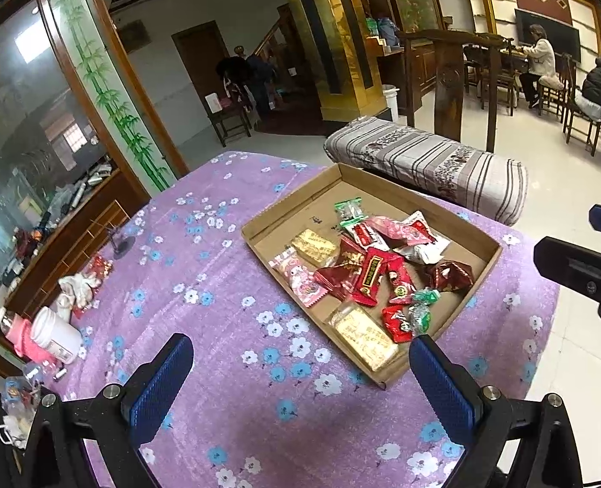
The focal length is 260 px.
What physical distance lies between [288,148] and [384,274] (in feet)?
7.87

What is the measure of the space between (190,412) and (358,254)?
28.2cm

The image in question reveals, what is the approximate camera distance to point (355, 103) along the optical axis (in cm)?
192.6

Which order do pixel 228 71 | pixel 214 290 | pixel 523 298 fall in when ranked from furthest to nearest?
1. pixel 228 71
2. pixel 214 290
3. pixel 523 298

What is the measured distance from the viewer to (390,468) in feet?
0.51

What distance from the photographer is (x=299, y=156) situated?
7.439 ft

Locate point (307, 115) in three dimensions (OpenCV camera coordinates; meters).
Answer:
(0.073, -1.432, 2.677)

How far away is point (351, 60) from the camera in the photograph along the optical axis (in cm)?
168.8

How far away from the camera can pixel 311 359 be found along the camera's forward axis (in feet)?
0.86

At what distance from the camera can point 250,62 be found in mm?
2533

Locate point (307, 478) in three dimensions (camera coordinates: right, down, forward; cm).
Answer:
(0.6, 21.6, 17.0)

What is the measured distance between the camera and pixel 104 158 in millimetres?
998

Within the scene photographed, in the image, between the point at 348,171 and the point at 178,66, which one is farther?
the point at 178,66

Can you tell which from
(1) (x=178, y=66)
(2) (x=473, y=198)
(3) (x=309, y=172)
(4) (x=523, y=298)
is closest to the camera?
(4) (x=523, y=298)

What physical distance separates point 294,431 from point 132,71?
56.47 inches

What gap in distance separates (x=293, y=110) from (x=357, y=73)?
1.25 metres

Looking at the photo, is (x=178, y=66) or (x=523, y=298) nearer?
(x=523, y=298)

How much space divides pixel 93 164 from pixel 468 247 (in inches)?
59.62

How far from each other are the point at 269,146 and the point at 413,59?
6.130 feet

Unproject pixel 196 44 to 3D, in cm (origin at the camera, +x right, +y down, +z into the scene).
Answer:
(-182.9, -361.0, 340.2)

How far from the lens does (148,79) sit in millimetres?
3147

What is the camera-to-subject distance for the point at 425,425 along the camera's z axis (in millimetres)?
174
